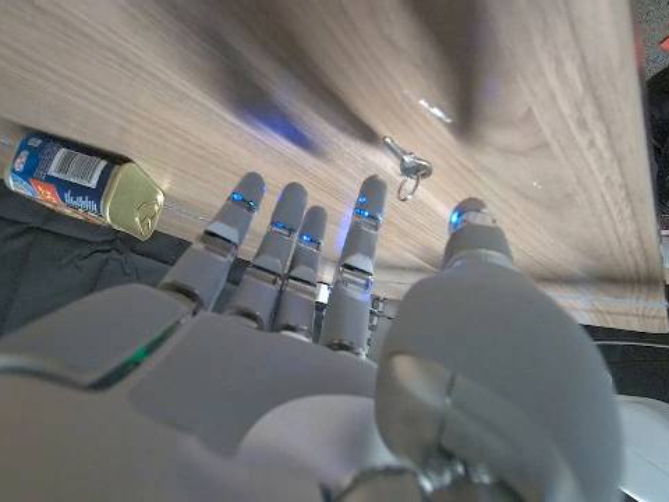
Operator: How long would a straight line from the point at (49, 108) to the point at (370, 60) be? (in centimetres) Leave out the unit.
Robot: 24.7
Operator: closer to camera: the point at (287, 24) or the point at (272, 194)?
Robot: point at (287, 24)
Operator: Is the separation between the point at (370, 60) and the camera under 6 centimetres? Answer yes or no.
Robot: no
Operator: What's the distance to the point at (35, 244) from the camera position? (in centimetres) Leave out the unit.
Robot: 56.9
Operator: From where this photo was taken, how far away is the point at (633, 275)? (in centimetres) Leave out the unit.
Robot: 25.5
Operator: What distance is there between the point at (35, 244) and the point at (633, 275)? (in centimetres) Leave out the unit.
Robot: 84.3
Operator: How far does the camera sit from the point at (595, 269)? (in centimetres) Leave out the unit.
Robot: 26.5
